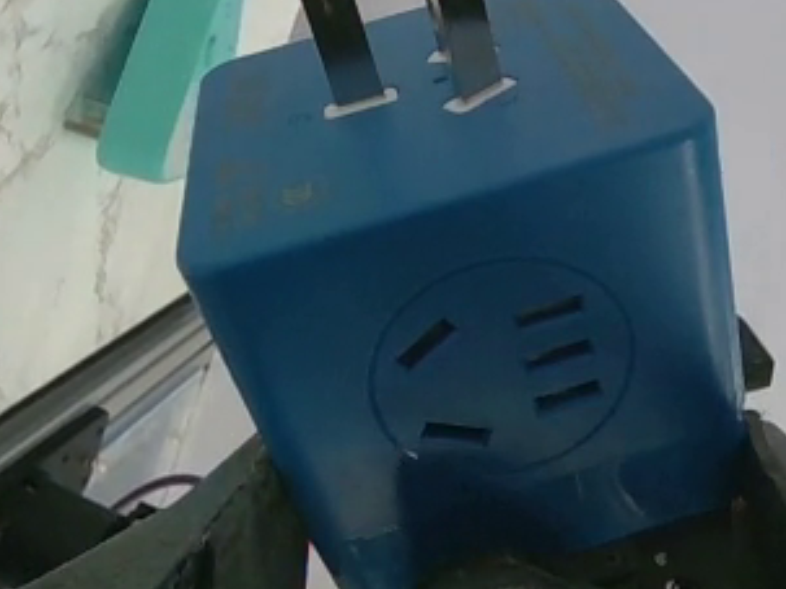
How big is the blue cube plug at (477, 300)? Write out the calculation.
Actual size ≈ 7.2 cm
Edges: (398, 17), (548, 552)
Apparent size = √((548 - 398)² + (552 - 17)²) = 556 px
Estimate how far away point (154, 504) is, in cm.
91.0
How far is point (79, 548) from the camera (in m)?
0.561
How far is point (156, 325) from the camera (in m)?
0.740
